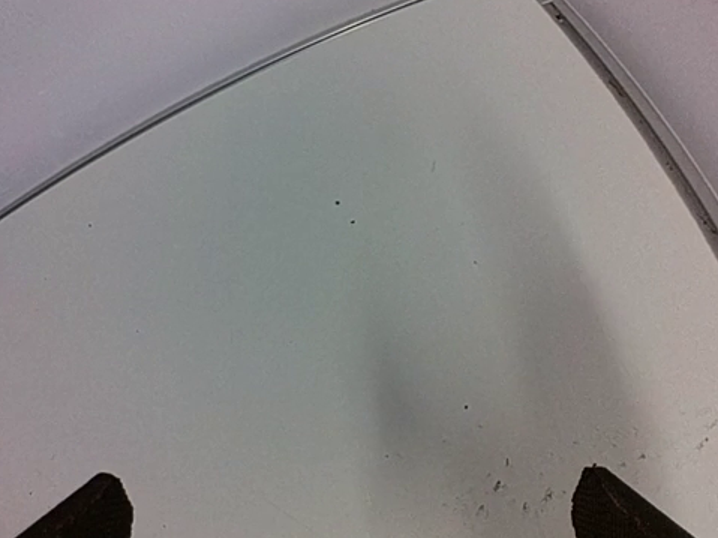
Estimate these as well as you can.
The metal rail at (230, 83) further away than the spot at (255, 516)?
Yes.
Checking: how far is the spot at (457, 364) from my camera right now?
Approximately 27.6 centimeters.
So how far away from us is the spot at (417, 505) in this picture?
Approximately 24.7 centimeters.
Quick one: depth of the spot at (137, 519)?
Approximately 29.8 centimeters.
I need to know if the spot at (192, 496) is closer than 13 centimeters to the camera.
No.
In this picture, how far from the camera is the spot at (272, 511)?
Approximately 27.2 centimeters.
